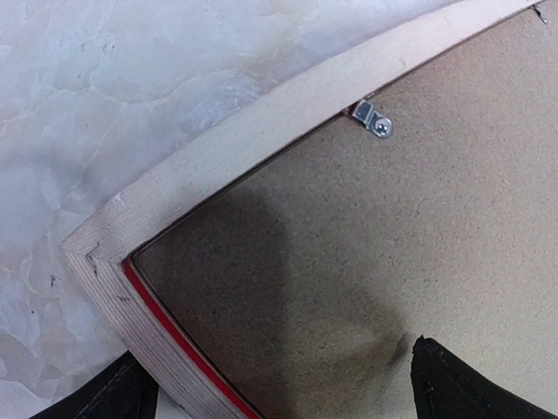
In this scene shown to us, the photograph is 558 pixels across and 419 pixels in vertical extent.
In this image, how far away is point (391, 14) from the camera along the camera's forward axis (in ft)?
0.36

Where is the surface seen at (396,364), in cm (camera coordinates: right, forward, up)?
(4.5, 10.3, -5.9)

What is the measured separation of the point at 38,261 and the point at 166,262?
0.181ft

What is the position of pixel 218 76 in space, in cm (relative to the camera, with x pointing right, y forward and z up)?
(-2.1, 9.9, 4.6)

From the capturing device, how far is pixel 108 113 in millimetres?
93

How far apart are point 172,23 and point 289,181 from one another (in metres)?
0.07

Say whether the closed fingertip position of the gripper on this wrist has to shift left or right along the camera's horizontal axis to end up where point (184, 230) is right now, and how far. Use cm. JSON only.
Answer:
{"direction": "left", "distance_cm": 3.0}

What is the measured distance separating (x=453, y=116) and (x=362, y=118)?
41 millimetres

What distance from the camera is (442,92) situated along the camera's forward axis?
0.332 ft

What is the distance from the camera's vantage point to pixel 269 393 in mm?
98

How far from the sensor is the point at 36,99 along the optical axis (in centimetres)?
8.7

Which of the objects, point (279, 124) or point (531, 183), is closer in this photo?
point (279, 124)

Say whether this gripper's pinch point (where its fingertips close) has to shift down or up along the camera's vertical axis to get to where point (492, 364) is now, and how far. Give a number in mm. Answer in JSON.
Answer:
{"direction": "down", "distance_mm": 21}

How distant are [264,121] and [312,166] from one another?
0.02m

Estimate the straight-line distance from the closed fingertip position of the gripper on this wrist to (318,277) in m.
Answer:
0.03

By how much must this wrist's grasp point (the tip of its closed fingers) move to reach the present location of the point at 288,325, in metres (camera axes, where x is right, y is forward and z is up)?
(0.002, 0.001, 0.014)

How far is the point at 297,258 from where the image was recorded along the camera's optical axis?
9.6 centimetres

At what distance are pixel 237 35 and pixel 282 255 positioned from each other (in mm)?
79

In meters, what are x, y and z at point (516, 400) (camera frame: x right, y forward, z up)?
(0.057, 0.048, -0.045)

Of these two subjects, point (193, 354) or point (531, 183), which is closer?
point (193, 354)

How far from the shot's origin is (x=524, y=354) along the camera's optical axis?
11.0cm

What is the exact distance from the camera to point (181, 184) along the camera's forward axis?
80 millimetres

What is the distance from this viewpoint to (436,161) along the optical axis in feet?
0.33

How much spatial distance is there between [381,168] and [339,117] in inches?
0.86
